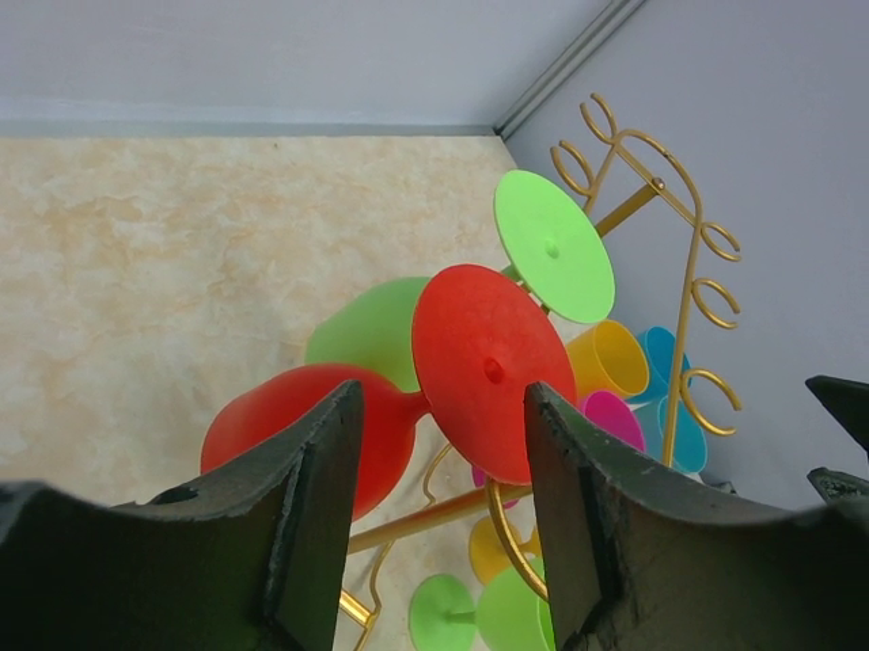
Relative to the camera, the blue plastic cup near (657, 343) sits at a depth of 62.0 cm.
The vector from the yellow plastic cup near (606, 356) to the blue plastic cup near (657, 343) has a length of 8.7 cm.
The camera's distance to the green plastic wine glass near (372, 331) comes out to 27.7 cm.
